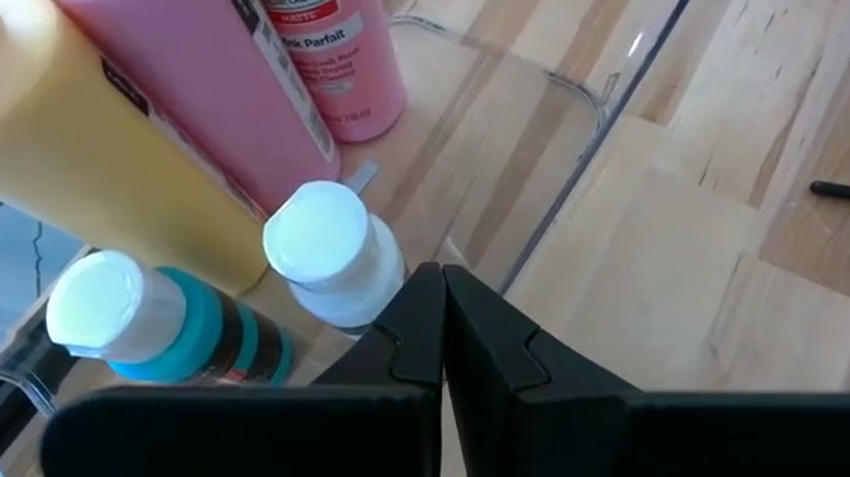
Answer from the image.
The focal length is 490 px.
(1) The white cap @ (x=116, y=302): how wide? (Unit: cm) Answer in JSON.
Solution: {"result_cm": 3.3}
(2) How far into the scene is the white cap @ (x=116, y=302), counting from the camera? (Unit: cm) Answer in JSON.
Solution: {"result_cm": 12.1}
